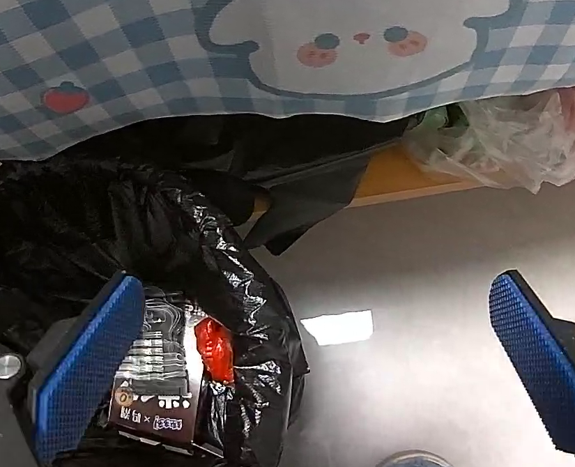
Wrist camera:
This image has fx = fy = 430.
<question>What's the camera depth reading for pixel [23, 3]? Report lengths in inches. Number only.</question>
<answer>4.5</answer>
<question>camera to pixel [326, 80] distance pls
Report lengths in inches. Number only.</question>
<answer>7.0</answer>
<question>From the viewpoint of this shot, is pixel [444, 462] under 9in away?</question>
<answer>No</answer>
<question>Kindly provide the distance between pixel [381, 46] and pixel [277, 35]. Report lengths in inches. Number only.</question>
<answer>1.6</answer>
